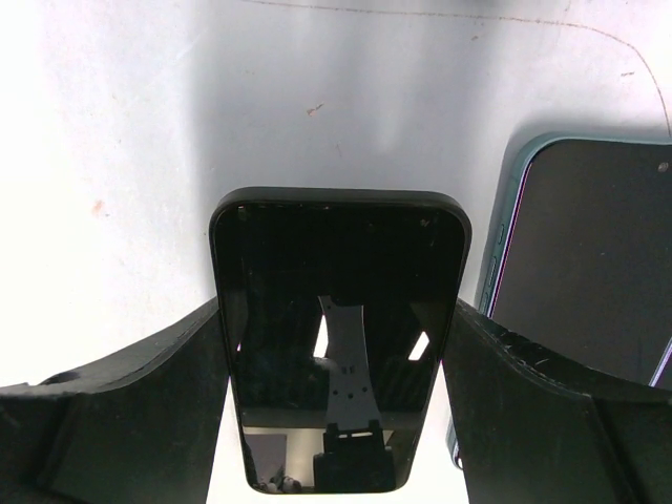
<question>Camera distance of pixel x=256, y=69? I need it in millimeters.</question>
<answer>About 120mm from the camera.</answer>
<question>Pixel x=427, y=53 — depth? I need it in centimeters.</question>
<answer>About 11.8cm from the camera.</answer>
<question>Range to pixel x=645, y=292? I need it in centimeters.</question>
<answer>Around 14.3cm.</answer>
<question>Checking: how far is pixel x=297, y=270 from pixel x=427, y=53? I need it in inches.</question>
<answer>My estimate is 3.0in.</answer>
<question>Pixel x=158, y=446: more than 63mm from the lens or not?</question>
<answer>yes</answer>
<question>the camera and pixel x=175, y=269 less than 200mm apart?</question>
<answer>yes</answer>
